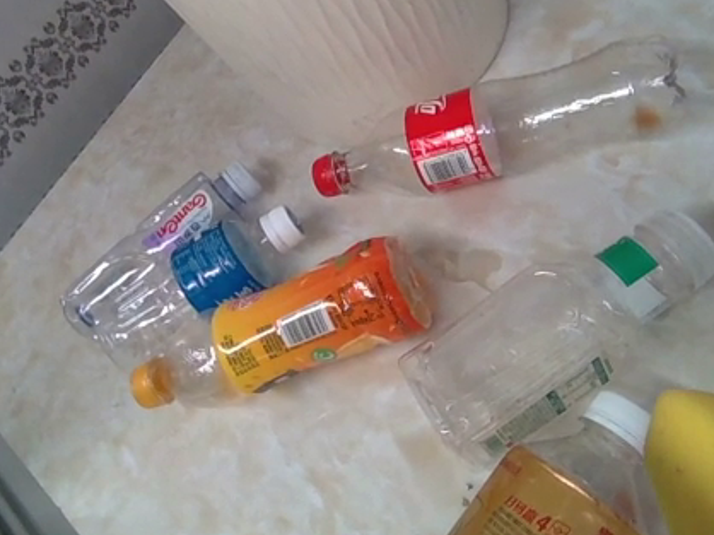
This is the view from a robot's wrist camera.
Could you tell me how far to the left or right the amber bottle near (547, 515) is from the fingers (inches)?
right by 3.6 in

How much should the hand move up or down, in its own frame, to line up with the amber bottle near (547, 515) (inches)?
down by 6.5 in

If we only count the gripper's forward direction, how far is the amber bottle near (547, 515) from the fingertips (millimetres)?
109 mm

